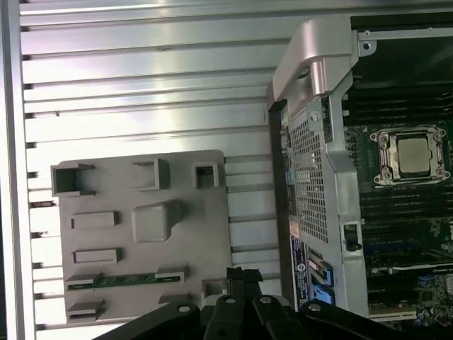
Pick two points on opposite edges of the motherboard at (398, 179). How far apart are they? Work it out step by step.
Real size ≈ 30.6 cm
Opposite edges: (397, 88), (401, 326)
Size in the image = √((401 − 397)² + (326 − 88)²) = 238 px
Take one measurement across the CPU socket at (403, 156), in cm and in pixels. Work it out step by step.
Real size ≈ 8.4 cm
Opposite edges: (379, 159), (442, 153)
Size in the image = √((442 − 379)² + (159 − 153)²) = 63 px
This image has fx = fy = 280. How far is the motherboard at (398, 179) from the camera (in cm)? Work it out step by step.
Distance from the camera = focal length × real size / size in the image = 280 × 30.6 / 238 = 36.0 cm
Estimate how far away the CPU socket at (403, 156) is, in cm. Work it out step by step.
Distance from the camera = focal length × real size / size in the image = 280 × 8.4 / 63 = 37.3 cm
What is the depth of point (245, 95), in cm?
38.0
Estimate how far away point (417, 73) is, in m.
0.320
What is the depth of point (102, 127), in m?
0.373
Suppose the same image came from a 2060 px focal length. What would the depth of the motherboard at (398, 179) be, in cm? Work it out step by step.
Distance from the camera = focal length × real size / size in the image = 2060 × 30.6 / 238 = 264.9 cm
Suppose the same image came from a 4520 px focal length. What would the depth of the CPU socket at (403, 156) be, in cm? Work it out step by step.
Distance from the camera = focal length × real size / size in the image = 4520 × 8.4 / 63 = 602.7 cm
